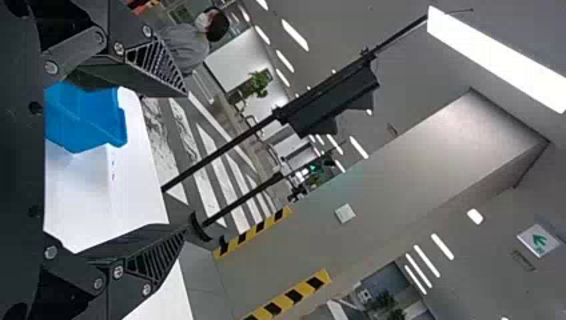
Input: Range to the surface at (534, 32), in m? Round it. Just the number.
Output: 1.85
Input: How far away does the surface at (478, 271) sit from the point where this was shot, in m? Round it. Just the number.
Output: 4.74
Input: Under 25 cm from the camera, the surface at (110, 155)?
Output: no
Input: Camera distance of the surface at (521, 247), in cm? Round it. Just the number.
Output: 323
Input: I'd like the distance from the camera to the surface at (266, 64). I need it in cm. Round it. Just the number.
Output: 745
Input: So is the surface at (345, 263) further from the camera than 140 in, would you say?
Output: no
